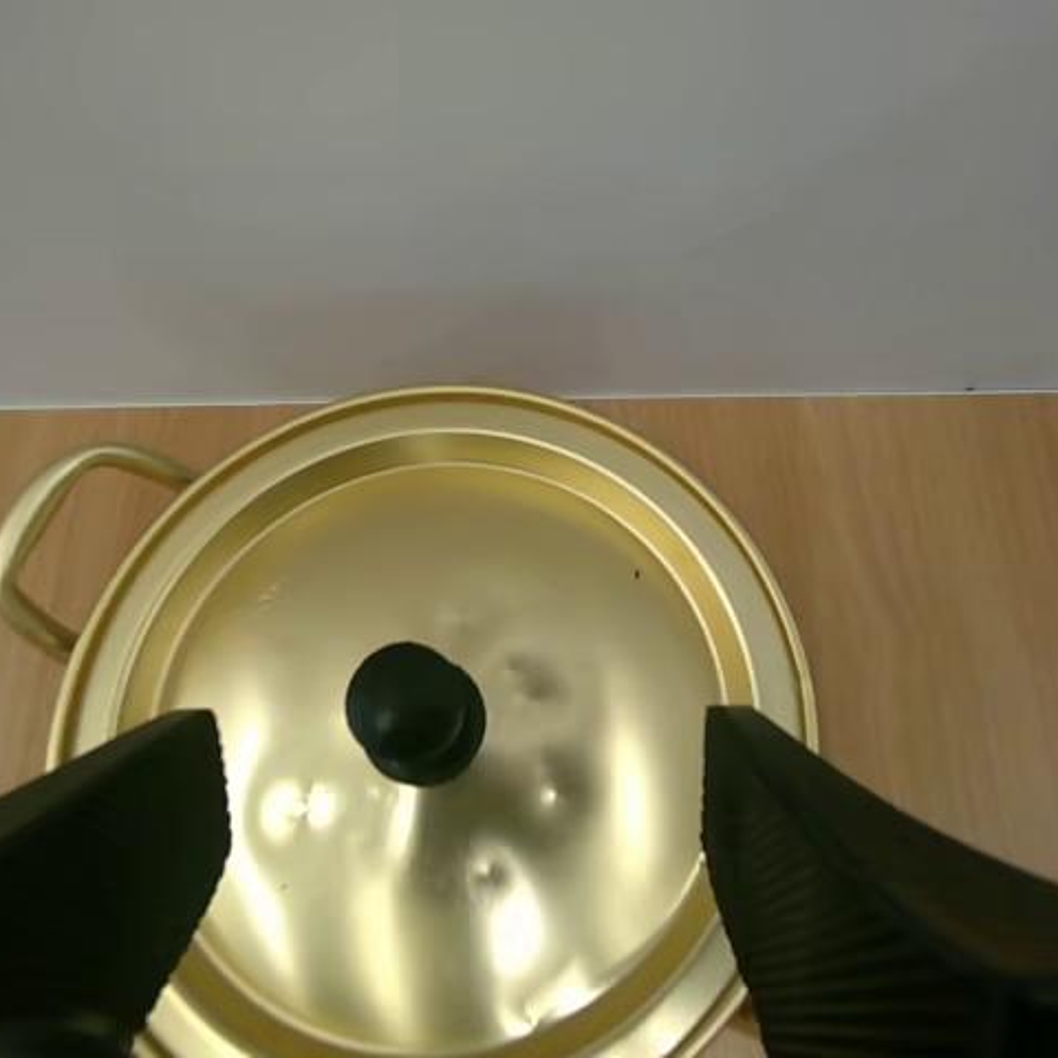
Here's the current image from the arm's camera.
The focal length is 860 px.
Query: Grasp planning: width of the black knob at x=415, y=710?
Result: about 3.0 cm
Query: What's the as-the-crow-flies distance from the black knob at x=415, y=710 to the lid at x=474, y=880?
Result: about 3.8 cm
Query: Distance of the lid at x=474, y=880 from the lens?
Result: about 17.7 cm
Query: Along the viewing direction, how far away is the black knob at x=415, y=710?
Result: about 17.3 cm
